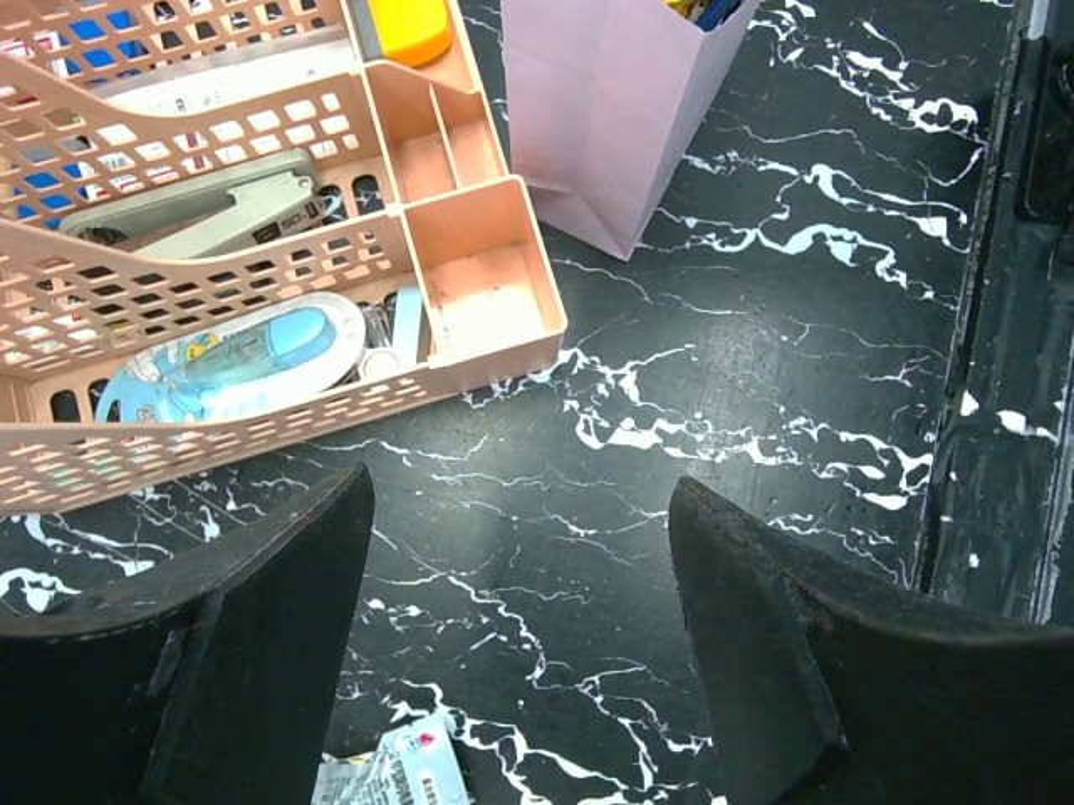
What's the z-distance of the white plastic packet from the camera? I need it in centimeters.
Roughly 35.3 centimetres
